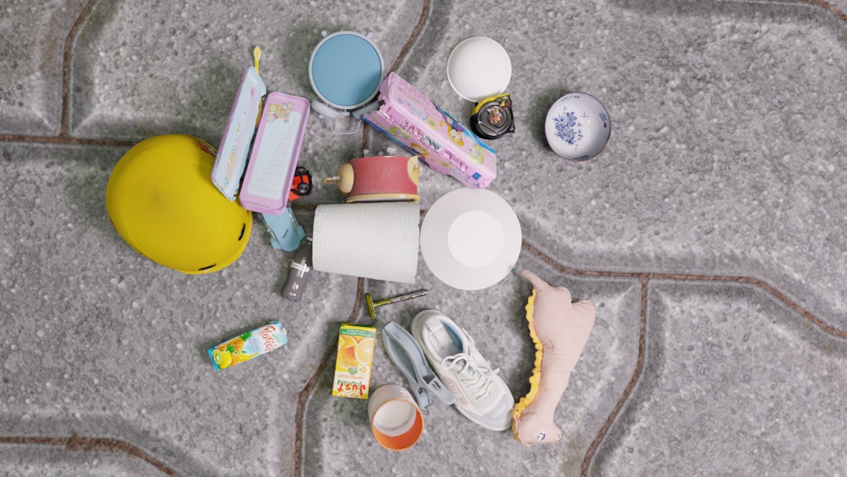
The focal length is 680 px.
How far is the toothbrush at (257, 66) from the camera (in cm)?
112.5
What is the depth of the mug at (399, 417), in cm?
110.4
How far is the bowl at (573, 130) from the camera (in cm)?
114.6
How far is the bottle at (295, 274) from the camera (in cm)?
112.4
